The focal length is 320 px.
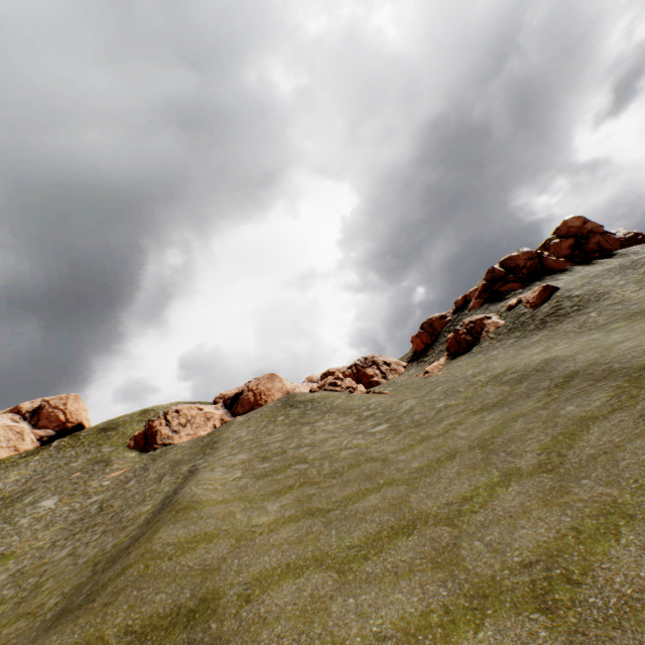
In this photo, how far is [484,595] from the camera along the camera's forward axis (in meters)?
5.91

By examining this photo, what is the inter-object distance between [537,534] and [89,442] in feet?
220

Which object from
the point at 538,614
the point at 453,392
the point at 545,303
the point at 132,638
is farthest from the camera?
the point at 545,303

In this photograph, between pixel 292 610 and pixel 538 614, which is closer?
pixel 538 614

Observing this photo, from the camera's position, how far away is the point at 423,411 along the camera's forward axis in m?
20.2

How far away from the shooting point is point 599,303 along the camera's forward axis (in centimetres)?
2286

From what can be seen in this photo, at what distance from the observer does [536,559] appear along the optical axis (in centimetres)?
606

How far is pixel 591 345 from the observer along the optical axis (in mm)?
16000

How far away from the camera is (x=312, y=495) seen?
523 inches

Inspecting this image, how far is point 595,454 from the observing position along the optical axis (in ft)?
27.1

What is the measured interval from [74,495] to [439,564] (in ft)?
126

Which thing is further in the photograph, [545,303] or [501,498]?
[545,303]

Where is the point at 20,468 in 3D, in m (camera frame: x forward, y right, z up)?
(48.41, -45.31, -21.86)

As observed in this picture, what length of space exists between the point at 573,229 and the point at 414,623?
171 feet

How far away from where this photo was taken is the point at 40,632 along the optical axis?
9.81m

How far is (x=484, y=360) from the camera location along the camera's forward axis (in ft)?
87.1

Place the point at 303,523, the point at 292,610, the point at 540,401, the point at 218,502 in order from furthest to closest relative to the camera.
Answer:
the point at 218,502
the point at 540,401
the point at 303,523
the point at 292,610

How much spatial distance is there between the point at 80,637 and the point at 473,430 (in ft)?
47.0

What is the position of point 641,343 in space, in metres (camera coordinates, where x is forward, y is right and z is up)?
(12.20, 12.07, -0.78)

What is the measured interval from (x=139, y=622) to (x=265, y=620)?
4.13 metres

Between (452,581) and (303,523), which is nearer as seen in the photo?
(452,581)

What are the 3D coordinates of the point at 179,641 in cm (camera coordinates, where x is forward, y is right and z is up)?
(759, -335, -750)

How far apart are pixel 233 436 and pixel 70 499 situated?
16.6 metres
